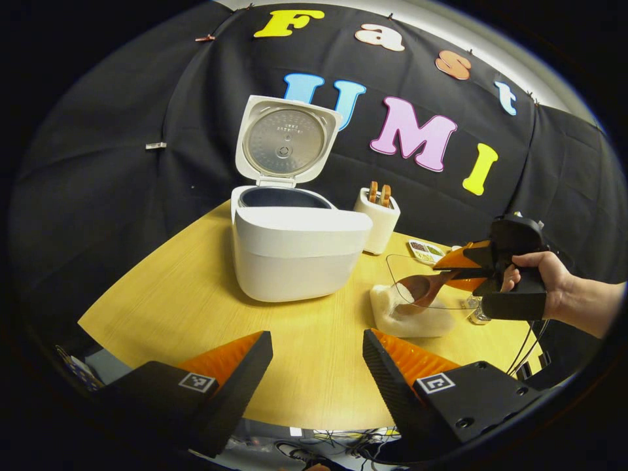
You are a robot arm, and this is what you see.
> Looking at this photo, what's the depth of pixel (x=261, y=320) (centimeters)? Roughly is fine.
32
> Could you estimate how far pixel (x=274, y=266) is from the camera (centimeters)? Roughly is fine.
29
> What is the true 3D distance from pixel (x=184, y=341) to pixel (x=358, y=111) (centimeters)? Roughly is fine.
91
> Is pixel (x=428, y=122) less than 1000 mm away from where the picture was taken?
Yes.
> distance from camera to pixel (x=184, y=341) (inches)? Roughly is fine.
9
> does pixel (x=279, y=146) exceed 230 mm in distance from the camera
Yes.
